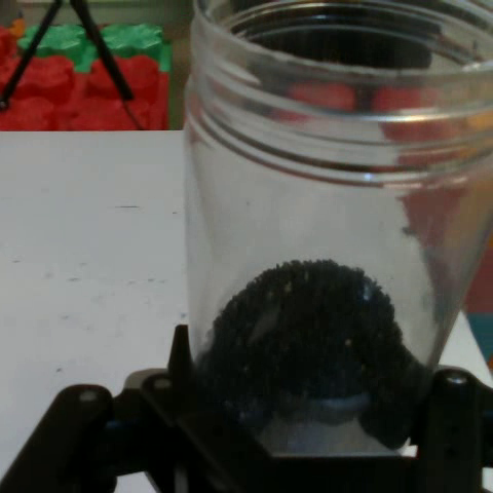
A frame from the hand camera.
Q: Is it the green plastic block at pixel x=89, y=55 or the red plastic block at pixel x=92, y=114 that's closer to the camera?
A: the red plastic block
